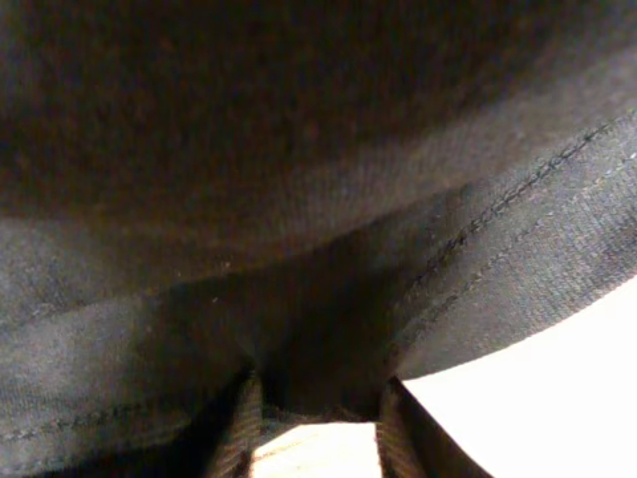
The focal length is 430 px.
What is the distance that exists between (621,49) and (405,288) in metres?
0.05

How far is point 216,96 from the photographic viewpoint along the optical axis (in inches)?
2.57

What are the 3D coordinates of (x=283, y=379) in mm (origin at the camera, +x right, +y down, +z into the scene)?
(-8, 31, 94)

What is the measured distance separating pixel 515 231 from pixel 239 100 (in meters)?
0.06

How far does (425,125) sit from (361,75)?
13 mm

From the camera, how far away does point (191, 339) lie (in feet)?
0.30

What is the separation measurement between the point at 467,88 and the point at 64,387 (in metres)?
0.10

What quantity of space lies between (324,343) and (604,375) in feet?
0.21

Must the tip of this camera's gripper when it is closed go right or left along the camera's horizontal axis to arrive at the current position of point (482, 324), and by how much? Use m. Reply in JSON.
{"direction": "right", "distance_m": 0.034}

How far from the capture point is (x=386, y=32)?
2.44 inches

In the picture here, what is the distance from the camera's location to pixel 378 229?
0.08 meters

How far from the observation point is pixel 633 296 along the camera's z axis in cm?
9.3

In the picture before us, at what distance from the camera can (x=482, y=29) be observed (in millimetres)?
62

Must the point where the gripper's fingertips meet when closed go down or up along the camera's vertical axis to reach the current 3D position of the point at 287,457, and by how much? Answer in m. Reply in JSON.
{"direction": "down", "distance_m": 0.019}

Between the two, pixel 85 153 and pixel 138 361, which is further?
pixel 138 361

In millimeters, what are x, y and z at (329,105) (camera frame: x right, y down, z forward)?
(2, -21, 67)

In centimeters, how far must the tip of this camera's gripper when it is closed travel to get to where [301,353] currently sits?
1.0

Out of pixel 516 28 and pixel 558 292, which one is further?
pixel 558 292

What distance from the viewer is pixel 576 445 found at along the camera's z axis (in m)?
0.10

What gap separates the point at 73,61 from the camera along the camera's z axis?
0.06 metres

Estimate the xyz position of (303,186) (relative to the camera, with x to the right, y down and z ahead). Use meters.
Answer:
(-0.003, -0.009, 0.073)

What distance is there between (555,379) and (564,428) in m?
0.01

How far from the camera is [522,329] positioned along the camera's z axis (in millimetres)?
89

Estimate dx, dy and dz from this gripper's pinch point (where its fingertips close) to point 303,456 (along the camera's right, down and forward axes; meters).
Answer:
(-0.003, 0.019, 0.009)
